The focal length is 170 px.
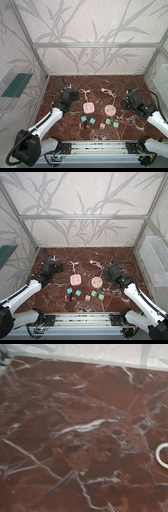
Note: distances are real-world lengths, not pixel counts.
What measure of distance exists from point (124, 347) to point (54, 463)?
0.324m

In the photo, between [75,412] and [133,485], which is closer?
[133,485]

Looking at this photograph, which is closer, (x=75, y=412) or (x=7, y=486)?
(x=7, y=486)

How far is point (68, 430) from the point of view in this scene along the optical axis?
364mm

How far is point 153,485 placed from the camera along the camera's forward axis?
10.61 inches

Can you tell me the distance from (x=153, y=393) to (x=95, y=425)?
0.505 feet

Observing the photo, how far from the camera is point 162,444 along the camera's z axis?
0.959ft

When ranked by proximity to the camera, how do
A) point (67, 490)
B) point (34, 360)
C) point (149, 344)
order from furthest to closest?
point (34, 360)
point (149, 344)
point (67, 490)

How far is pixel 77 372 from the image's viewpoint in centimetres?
45.8

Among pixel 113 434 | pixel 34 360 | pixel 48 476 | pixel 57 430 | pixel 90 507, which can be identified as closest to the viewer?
pixel 90 507

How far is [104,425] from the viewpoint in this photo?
0.356 meters

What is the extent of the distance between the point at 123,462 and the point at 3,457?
21.2 cm

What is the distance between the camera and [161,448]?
11.87 inches

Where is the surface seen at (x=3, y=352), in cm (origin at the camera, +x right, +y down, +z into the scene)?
(-20.1, -18.6, 55.7)

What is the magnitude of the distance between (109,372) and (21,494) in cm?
31.1

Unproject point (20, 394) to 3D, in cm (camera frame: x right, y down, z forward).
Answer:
(-12.9, -6.7, 44.2)

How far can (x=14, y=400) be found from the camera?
0.433 meters

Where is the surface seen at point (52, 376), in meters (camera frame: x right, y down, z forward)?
(-0.067, -0.114, 0.463)

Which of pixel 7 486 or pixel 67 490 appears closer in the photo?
pixel 67 490

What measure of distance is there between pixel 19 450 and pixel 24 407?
9.9 centimetres

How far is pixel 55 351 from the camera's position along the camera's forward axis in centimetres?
52.6

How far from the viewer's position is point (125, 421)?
1.159ft

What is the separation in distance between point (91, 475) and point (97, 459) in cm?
3.0
